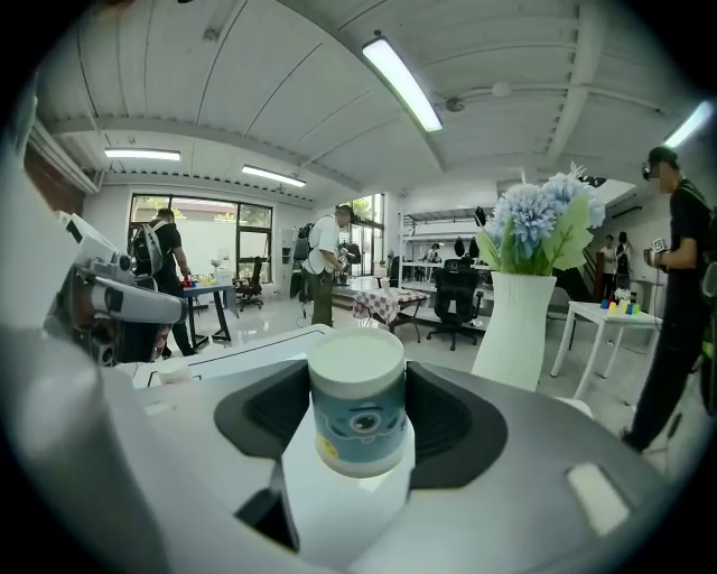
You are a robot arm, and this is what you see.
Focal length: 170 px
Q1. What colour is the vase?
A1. The vase is white.

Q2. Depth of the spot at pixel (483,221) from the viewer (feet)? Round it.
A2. Around 6 feet.

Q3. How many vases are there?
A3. One vase.

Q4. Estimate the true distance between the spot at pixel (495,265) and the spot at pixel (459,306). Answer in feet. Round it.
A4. Just about 6 feet.

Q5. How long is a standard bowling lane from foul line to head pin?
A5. It is 60 feet, or about 18.3 metres, long.

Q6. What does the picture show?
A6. A gripper holds a small decorated cup in a bright white room, with a vase of flowers nearby and people standing at tables in the background.

